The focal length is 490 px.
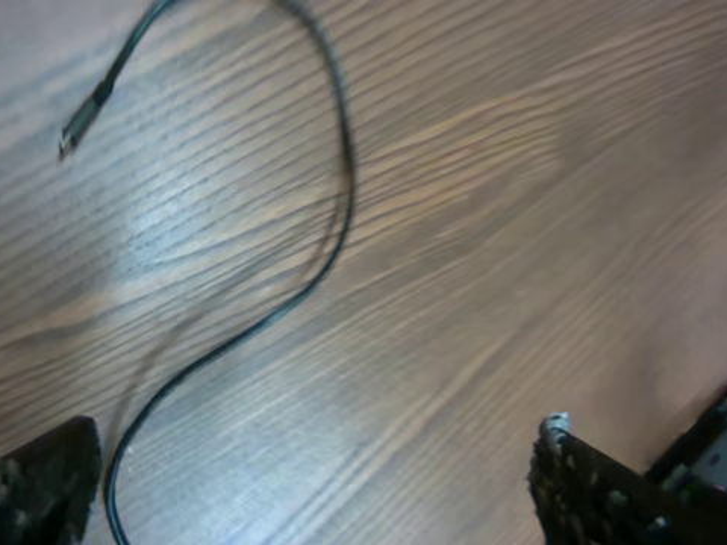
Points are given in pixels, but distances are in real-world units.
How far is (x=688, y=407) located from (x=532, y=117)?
0.34m

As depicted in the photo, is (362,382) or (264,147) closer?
(264,147)

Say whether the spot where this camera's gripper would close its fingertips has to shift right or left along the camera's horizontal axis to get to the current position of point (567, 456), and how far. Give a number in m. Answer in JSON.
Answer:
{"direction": "right", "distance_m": 0.043}

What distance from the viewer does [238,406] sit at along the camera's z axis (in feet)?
0.92

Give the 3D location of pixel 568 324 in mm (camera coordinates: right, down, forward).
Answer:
(164, 42, 410)

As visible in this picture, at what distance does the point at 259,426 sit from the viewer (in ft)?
0.94

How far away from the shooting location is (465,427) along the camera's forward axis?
36.4 centimetres

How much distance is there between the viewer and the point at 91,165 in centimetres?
23.6

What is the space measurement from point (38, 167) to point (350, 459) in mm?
246

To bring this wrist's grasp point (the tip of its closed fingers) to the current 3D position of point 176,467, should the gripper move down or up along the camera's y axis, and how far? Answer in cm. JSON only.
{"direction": "down", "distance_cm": 7.4}

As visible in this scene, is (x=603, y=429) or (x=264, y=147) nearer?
(x=264, y=147)

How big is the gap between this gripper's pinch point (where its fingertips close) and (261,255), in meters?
0.20

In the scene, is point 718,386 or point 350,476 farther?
point 718,386

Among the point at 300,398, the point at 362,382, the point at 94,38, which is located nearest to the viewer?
the point at 94,38

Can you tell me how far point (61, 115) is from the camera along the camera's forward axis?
22.8 centimetres

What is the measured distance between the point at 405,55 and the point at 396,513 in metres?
0.31

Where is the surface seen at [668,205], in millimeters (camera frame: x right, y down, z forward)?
(273, -61, 463)

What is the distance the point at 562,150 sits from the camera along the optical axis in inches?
15.53

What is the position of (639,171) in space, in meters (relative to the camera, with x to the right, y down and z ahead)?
(0.237, -0.087, 0.442)

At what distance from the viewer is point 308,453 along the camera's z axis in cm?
30.3

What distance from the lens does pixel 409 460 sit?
0.34m

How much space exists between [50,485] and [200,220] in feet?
0.67

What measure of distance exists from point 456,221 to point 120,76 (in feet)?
0.74

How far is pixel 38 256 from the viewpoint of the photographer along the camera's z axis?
227 mm

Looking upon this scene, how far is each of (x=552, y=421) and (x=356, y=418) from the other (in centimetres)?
17.9

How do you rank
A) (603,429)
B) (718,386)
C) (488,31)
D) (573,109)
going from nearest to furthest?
(488,31) → (573,109) → (603,429) → (718,386)

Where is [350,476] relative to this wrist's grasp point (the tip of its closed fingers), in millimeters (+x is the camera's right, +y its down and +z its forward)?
(0, 99, 225)
